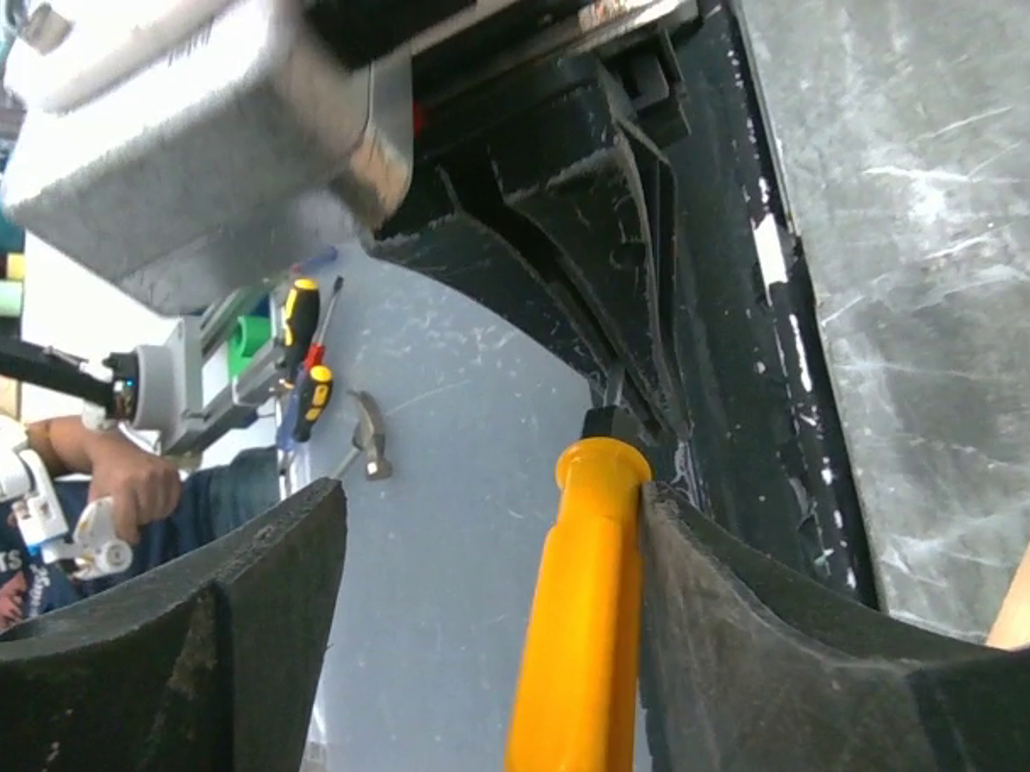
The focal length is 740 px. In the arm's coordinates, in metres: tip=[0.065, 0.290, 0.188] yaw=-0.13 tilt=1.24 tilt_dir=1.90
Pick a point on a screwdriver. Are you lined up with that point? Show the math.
Screwdriver: at (570, 771)
Spot straight below the gripper: (908, 498)
Error right in the picture ~ 0.047 m (measured parallel to the ground, though from here the point appears left of the landing spot)
Error up in the picture ~ -0.036 m
Picture right, in the arm's axes = (cos(yaw), sin(yaw)) = (cos(-0.13), sin(-0.13)) = (0.992, -0.130)
Picture up, in the arm's axes = (-sin(yaw), cos(yaw)) = (0.130, 0.992)
Move = error right * picture right + error up * picture up = 0.047 * (0.992, -0.130) + (-0.036) * (0.130, 0.992) = (0.042, -0.042) m
Goal = tip + move = (0.065, 0.290) + (0.042, -0.042) = (0.107, 0.248) m
Distance to move = sqrt(0.042**2 + (-0.042)**2) = 0.059 m
Lined up (within 0.02 m)? 0.059 >= 0.02, so no
